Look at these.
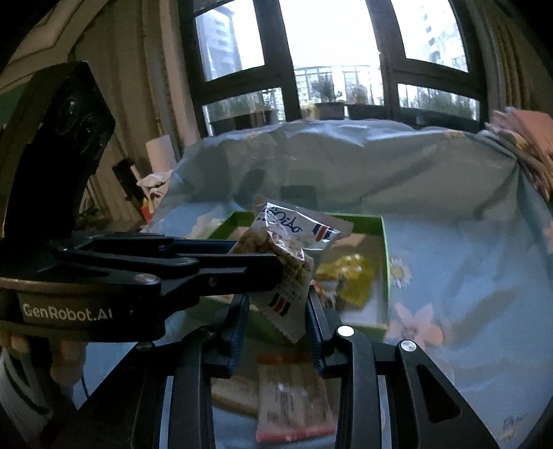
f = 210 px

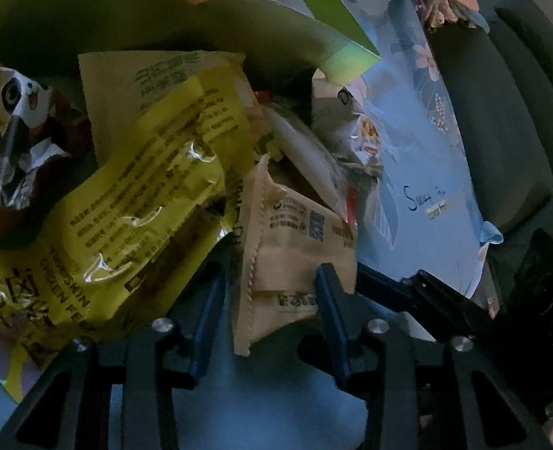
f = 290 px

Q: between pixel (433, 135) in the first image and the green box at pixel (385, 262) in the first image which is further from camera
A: For pixel (433, 135) in the first image versus the green box at pixel (385, 262) in the first image, the deeper object is pixel (433, 135) in the first image.
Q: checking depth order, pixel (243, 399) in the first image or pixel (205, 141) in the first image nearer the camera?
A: Weighing pixel (243, 399) in the first image against pixel (205, 141) in the first image for camera distance, the nearer is pixel (243, 399) in the first image.
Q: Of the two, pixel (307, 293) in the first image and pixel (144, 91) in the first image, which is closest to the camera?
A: Weighing pixel (307, 293) in the first image against pixel (144, 91) in the first image for camera distance, the nearer is pixel (307, 293) in the first image.
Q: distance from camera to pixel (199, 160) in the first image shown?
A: From the lens, pixel (199, 160) in the first image shown is about 71.4 cm away.
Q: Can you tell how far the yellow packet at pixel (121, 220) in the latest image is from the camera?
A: The yellow packet at pixel (121, 220) in the latest image is at a depth of 8.7 cm.
